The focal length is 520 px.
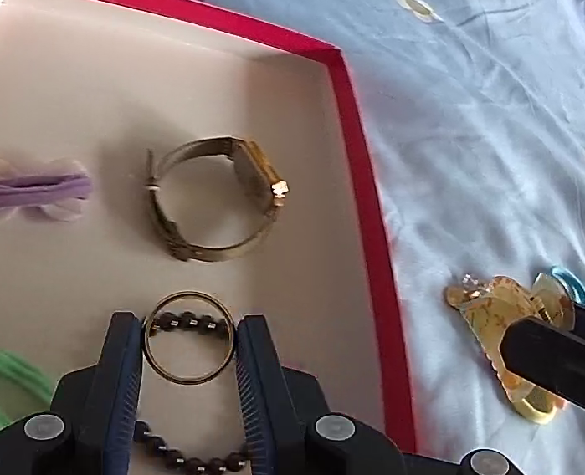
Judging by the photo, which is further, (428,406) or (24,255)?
(428,406)

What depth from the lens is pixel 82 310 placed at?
0.179 metres

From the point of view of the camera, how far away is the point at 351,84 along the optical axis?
0.932 feet

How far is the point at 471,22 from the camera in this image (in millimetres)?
439

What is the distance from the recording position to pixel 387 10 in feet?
1.261

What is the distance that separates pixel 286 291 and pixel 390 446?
0.481 ft

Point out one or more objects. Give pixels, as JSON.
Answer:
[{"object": "thin gold ring", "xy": [192, 349]}]

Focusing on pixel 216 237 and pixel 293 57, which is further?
pixel 293 57

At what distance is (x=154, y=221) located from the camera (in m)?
0.209

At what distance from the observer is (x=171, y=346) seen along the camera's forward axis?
189 mm

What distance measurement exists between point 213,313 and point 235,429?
4.8cm

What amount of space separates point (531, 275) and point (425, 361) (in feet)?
0.375

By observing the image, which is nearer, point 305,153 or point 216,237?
point 216,237

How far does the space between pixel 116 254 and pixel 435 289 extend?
0.160m

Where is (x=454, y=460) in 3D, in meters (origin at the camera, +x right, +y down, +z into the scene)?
(0.074, 0.096, 0.203)

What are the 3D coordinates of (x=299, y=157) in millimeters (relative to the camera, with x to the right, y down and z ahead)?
(4, -42, 269)

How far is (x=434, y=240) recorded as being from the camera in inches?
11.13

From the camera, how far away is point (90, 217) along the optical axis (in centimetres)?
20.0
